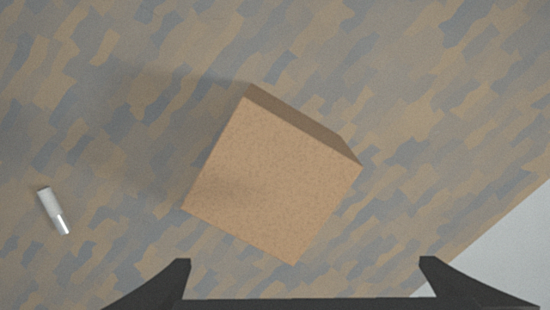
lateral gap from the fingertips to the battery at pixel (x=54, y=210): 0.20 m to the left.
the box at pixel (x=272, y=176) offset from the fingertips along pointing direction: 0.06 m.
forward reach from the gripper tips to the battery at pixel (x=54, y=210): 0.14 m.
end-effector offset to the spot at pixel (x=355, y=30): 0.05 m to the right / 0.11 m up / 0.14 m forward.
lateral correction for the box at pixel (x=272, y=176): Left.
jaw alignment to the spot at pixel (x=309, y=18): 0.01 m to the right / 0.12 m up.
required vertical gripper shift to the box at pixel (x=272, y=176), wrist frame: 0.02 m up.
